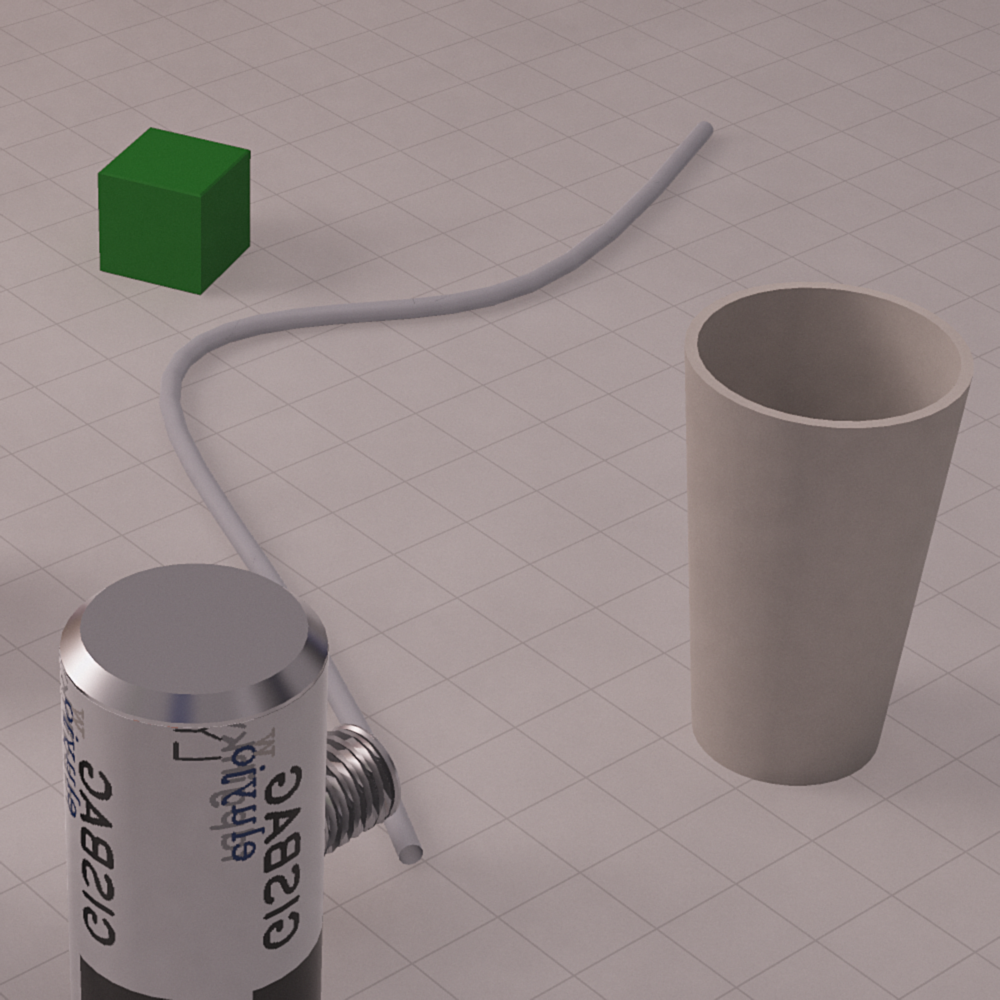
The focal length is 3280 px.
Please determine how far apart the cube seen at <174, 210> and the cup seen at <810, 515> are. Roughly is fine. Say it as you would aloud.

Twelve inches

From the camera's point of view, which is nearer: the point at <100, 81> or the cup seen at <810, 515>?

The cup seen at <810, 515>

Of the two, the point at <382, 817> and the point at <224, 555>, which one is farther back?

The point at <224, 555>

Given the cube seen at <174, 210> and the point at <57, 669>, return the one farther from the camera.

The cube seen at <174, 210>

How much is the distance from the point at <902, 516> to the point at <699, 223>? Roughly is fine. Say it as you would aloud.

Twelve inches

